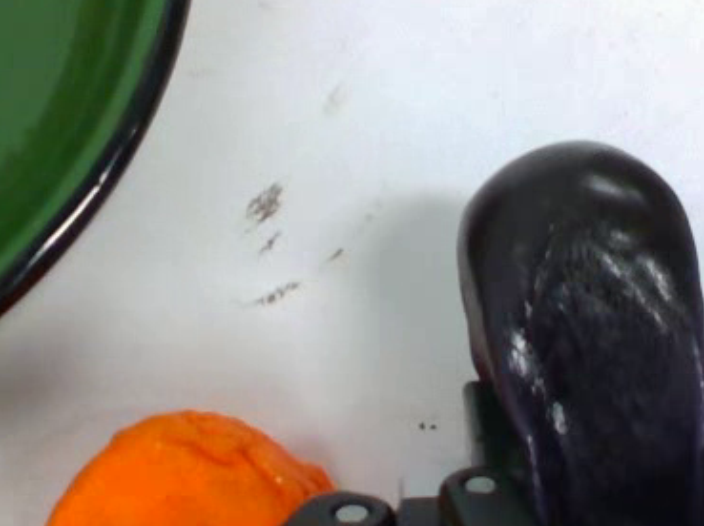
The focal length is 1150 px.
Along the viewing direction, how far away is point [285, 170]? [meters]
Estimated at 0.249 meters.
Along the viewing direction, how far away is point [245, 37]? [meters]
Estimated at 0.256 meters.
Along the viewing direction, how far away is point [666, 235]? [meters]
Estimated at 0.180 meters.
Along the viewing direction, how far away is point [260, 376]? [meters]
Estimated at 0.238 meters.
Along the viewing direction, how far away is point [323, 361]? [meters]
Estimated at 0.239 meters.
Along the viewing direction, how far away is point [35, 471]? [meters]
Estimated at 0.233 meters.
